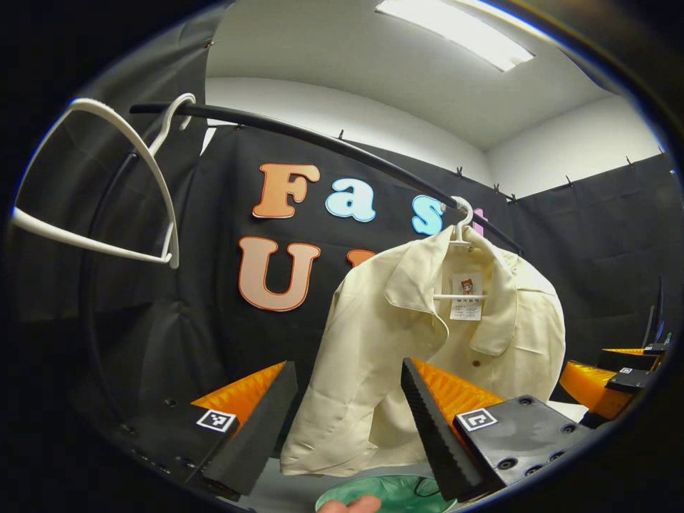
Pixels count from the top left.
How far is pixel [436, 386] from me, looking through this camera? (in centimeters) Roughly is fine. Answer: It's 10 centimeters away.
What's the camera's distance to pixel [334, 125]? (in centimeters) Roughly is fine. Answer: Roughly 134 centimeters from the viewpoint.
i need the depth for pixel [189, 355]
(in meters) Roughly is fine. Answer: Its depth is about 0.70 meters.
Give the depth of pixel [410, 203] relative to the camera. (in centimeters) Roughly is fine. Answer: Somewhere near 100 centimeters.
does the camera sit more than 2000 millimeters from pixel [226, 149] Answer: No
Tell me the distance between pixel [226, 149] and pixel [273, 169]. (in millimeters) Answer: Approximately 325 millimeters.
